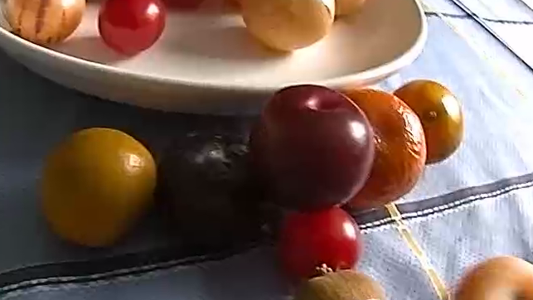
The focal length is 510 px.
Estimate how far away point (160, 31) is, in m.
0.232
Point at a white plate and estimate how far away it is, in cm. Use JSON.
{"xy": [204, 65], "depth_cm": 23.7}
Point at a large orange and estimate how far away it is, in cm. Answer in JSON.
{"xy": [398, 133], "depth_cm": 17.3}
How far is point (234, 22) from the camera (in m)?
0.270
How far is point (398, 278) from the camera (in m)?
0.173
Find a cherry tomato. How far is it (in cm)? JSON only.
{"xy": [131, 24], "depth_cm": 21.9}
